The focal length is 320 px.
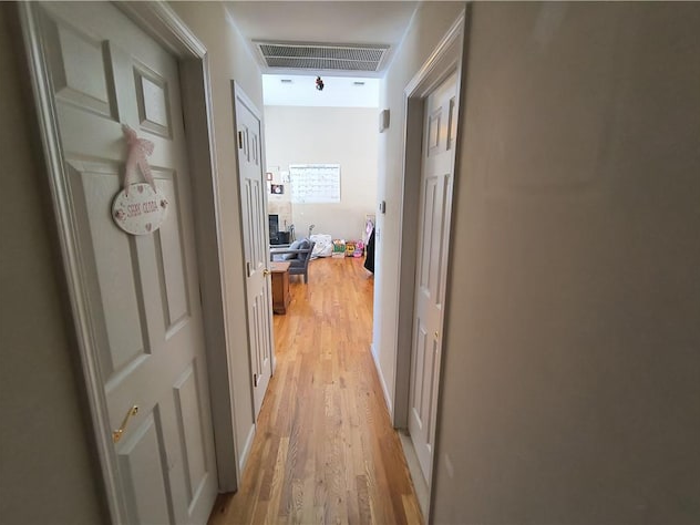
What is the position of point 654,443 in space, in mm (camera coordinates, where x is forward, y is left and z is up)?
(443, -425, -253)

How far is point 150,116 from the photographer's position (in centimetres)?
99

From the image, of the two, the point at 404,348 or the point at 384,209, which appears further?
the point at 384,209

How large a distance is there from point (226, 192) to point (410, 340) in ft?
4.33

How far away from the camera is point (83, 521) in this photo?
0.68 metres

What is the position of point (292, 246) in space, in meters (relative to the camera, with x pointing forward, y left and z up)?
(5.36, 0.97, 0.27)

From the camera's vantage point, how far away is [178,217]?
1171mm

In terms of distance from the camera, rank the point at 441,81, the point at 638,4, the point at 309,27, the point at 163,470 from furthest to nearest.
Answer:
the point at 309,27
the point at 441,81
the point at 163,470
the point at 638,4

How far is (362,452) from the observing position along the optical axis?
6.23 ft

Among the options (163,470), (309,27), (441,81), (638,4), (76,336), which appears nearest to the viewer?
(638,4)

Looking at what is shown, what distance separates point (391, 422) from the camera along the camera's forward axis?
6.90 feet

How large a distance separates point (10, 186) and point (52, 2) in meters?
0.41

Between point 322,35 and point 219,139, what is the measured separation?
917 millimetres

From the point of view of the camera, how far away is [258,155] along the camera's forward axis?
218 cm

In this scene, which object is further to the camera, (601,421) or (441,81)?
(441,81)

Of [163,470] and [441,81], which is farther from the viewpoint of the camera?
[441,81]

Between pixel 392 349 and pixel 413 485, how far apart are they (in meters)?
0.74

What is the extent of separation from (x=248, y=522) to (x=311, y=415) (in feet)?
2.45

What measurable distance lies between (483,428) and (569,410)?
39cm

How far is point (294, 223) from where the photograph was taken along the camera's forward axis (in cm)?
713

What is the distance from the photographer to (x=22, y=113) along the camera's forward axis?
0.54 meters

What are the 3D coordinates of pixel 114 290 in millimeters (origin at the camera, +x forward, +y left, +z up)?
(826, 618, -74)

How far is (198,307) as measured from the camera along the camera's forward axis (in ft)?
4.39
